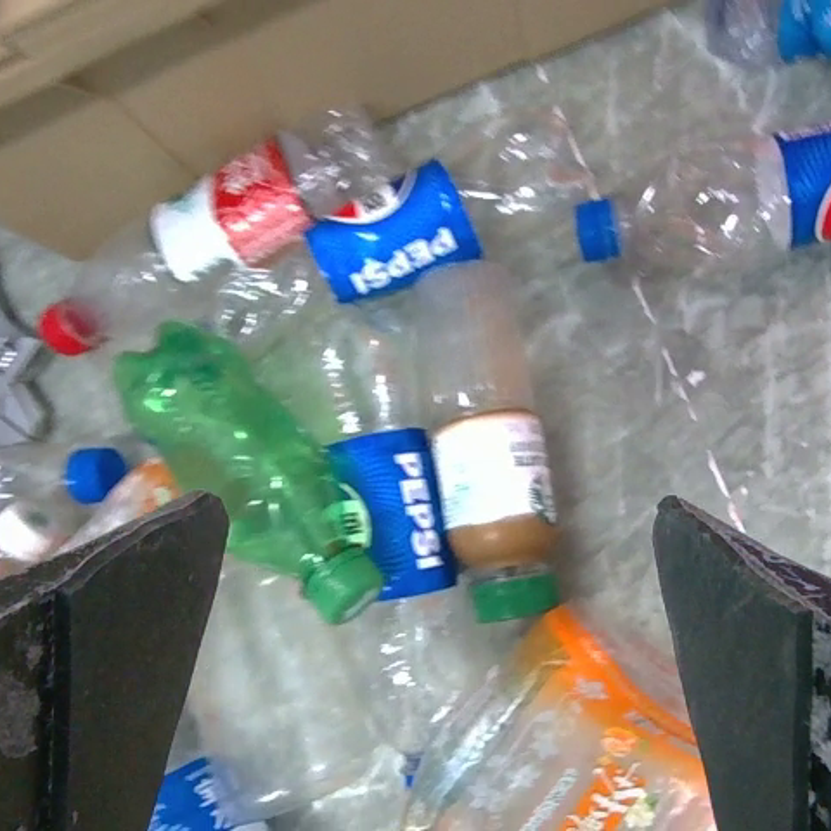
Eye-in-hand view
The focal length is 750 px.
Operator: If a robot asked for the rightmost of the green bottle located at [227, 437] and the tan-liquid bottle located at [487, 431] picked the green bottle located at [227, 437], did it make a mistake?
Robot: Yes
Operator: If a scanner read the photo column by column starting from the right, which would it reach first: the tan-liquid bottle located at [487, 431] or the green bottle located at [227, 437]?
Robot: The tan-liquid bottle
